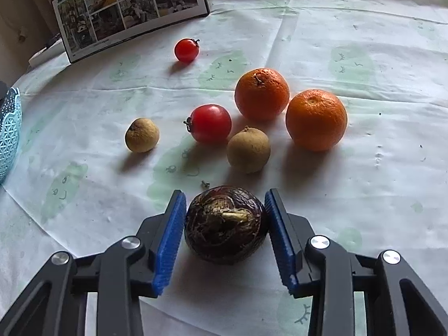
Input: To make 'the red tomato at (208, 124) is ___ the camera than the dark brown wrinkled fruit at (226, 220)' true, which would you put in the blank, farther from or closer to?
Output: Farther from.
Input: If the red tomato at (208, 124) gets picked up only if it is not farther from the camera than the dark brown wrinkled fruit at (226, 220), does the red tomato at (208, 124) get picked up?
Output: No.
